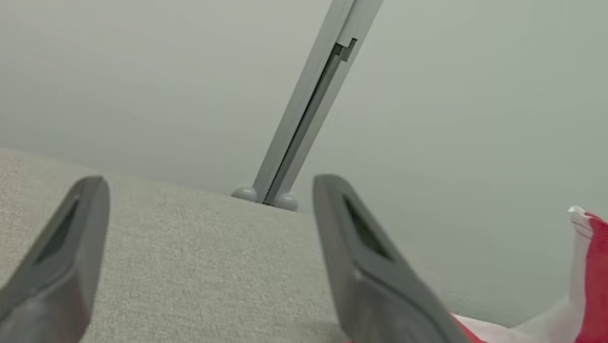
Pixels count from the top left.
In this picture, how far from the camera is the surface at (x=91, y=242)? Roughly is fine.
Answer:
Depth: 0.09 m.
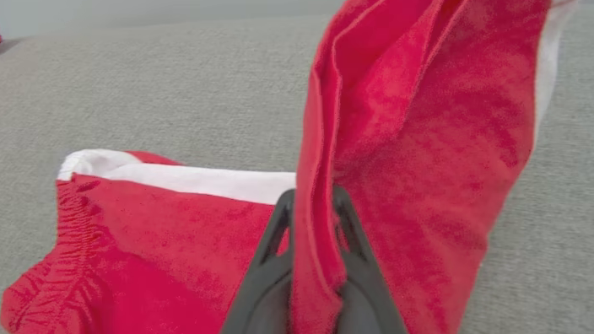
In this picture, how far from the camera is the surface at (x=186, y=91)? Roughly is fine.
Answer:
Depth: 0.30 m.
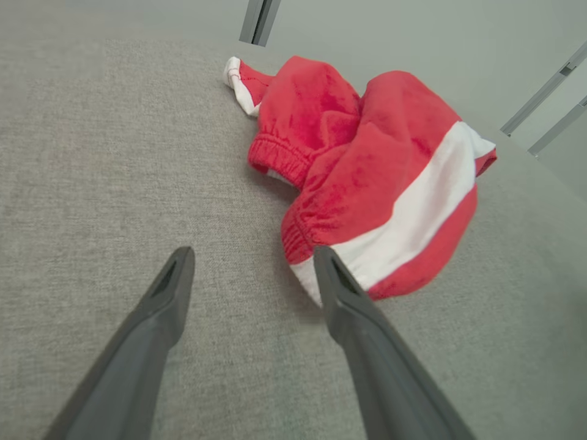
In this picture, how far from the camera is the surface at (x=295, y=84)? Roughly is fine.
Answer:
Depth: 0.19 m.
